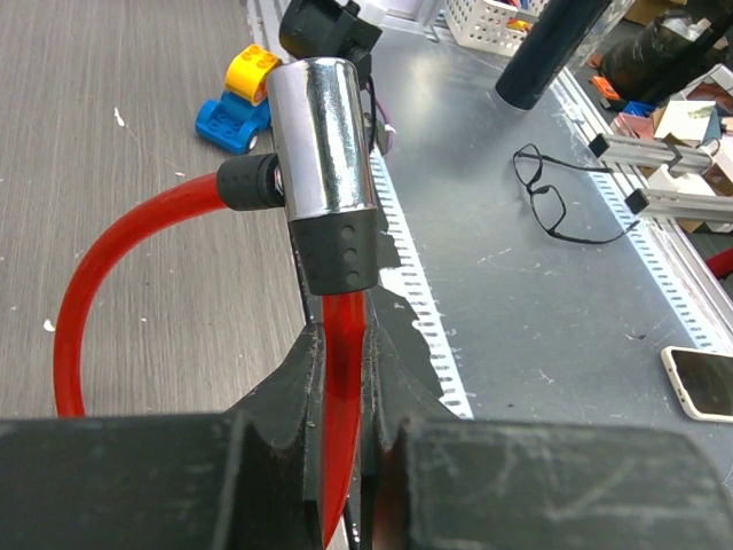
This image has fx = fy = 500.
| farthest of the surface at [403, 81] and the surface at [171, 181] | the surface at [403, 81] |
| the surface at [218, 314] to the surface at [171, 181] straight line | 5.7 inches |
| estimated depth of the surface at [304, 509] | 2.9 inches |
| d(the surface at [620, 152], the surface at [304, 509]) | 32.4 inches |
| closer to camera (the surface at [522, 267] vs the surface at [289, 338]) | the surface at [289, 338] |
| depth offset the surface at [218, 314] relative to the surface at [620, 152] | -14.4 inches |
